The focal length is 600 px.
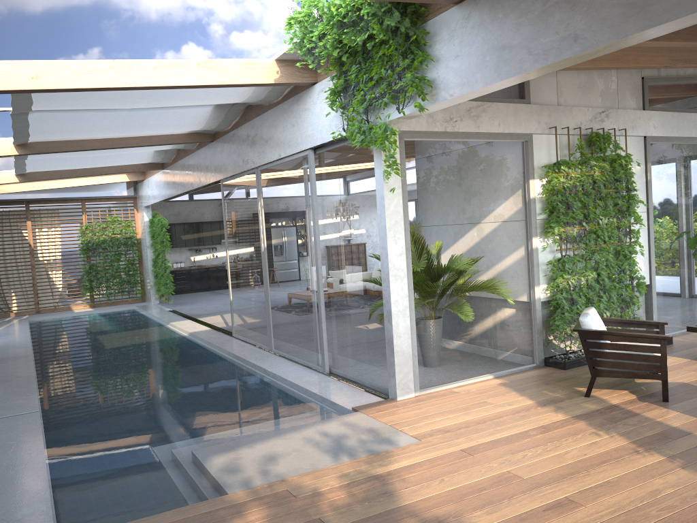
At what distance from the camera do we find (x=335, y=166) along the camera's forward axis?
6.87 metres

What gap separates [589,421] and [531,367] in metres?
1.86

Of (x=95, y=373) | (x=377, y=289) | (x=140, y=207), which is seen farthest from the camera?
(x=140, y=207)

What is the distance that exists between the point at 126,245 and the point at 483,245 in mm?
13435

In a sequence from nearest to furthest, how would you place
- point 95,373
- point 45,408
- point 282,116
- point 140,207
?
point 45,408 < point 282,116 < point 95,373 < point 140,207

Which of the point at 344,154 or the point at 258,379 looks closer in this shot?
the point at 344,154

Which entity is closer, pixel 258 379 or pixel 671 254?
pixel 258 379

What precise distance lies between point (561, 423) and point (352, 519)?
224 cm

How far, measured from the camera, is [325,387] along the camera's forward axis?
678 centimetres

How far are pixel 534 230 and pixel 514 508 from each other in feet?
12.7

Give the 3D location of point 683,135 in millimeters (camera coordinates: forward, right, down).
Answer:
(8097, 4497, -1685)

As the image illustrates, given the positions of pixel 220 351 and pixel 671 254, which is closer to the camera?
pixel 671 254

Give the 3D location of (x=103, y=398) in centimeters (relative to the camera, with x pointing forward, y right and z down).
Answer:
(716, -291, 163)

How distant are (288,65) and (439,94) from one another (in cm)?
241

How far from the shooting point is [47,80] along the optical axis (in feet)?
18.4

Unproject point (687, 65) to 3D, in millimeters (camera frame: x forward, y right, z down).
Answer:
(7295, 4093, -2373)

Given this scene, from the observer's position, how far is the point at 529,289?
6869 millimetres

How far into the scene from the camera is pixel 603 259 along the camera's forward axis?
6.99 m

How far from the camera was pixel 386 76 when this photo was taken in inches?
214

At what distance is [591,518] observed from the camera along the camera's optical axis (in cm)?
341

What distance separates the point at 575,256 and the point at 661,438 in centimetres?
272

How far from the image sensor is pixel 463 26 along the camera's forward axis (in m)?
4.64

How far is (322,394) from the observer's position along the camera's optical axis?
6.48m
